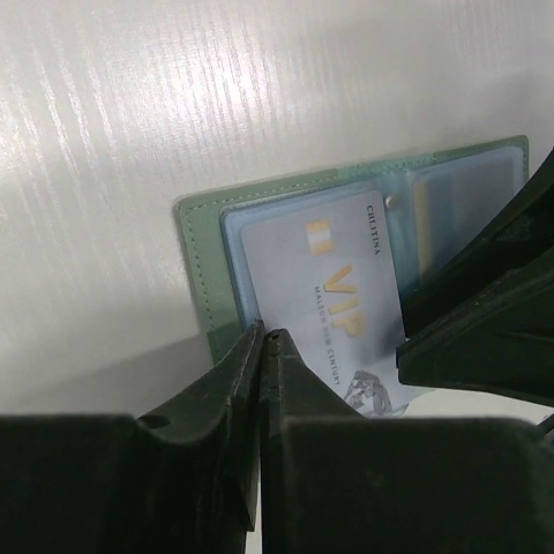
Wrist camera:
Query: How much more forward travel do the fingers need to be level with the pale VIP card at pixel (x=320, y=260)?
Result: approximately 1.0 inches
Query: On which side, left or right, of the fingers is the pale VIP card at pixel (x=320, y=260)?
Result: right
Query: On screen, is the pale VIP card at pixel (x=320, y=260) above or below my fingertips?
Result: above
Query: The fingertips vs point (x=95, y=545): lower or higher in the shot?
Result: higher
